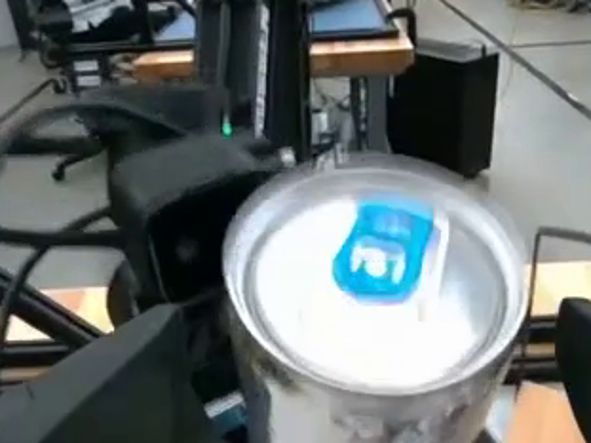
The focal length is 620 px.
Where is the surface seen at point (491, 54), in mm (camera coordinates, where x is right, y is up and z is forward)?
(882, 751, 2766)

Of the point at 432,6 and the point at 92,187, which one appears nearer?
the point at 92,187

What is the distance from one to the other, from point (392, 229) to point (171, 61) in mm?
1694

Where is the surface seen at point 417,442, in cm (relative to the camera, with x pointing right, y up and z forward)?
(2.4, -4.4, 12.0)

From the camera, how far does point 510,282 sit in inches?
4.62

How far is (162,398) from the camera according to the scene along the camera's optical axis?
0.297 feet

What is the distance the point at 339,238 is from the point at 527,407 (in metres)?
0.39

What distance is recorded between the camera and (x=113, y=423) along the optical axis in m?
0.07

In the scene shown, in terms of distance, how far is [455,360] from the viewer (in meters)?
0.11

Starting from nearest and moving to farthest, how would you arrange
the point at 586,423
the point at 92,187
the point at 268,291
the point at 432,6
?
1. the point at 586,423
2. the point at 268,291
3. the point at 92,187
4. the point at 432,6

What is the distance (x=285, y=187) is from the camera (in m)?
0.13

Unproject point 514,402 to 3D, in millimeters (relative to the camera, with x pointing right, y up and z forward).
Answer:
(164, -136, 455)

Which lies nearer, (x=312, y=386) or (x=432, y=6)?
(x=312, y=386)

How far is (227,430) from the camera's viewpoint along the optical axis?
6.66 inches

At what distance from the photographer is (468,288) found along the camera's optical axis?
11.7cm

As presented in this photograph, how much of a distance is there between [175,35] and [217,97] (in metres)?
1.68

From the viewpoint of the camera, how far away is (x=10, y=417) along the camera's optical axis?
0.07 metres

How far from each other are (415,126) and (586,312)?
2979mm

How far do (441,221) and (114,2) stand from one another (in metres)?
2.02

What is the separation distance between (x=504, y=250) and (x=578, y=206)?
274.7 centimetres

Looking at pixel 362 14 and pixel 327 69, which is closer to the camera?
pixel 327 69

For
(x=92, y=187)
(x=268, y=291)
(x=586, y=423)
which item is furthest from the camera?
(x=92, y=187)

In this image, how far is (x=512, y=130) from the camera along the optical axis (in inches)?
135.51
